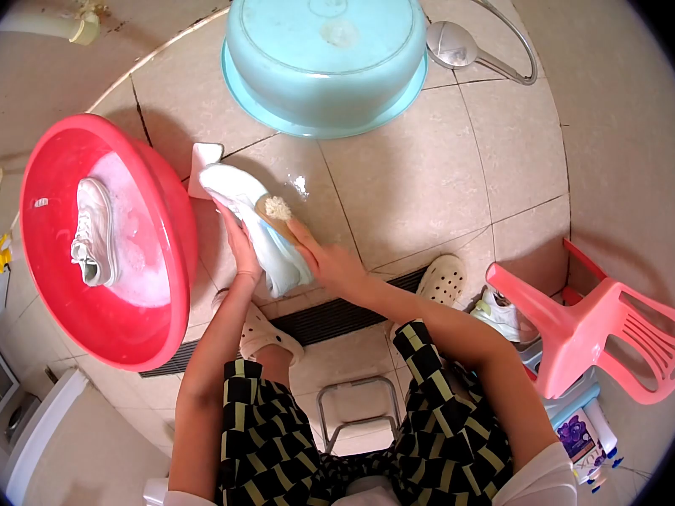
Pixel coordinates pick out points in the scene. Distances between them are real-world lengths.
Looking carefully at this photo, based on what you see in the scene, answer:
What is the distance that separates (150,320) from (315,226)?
0.455 metres

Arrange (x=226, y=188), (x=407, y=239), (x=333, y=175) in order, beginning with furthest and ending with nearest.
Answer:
(x=407, y=239)
(x=333, y=175)
(x=226, y=188)

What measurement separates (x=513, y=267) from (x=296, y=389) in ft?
2.218

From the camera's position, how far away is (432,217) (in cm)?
50.9

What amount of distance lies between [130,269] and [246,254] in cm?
34.0

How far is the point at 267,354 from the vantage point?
0.491m

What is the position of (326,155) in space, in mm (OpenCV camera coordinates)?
(-18, -178, 454)

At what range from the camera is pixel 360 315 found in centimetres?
60.5

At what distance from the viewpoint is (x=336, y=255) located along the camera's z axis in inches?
15.21

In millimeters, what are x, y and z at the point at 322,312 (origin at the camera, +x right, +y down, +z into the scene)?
(-35, 139, 601)

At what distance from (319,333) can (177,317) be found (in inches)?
13.44

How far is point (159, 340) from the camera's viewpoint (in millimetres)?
388

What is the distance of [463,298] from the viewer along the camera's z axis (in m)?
0.580

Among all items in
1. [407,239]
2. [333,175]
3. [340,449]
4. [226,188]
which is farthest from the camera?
[340,449]

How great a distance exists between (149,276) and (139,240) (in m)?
0.089

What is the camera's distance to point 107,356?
1.206 feet

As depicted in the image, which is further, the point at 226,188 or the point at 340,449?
the point at 340,449

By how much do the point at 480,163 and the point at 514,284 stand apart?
0.276 metres

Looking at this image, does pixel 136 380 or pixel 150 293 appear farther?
pixel 136 380

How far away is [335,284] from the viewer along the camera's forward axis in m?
0.389

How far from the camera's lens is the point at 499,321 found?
0.530m

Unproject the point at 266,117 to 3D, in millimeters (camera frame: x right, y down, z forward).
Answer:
(-124, -243, 408)

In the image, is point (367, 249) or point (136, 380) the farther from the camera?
point (136, 380)
